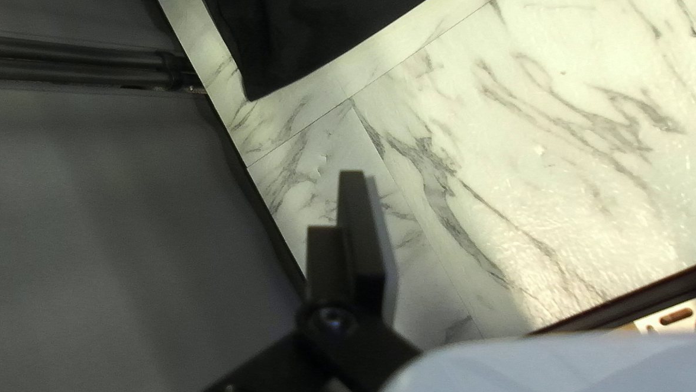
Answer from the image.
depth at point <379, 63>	27.4 in
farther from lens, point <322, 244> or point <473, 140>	point <473, 140>
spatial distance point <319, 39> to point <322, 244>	23.8 in
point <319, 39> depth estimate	27.7 in
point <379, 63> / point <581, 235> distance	10.5 in
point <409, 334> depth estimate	28.1 in
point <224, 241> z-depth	28.0 in
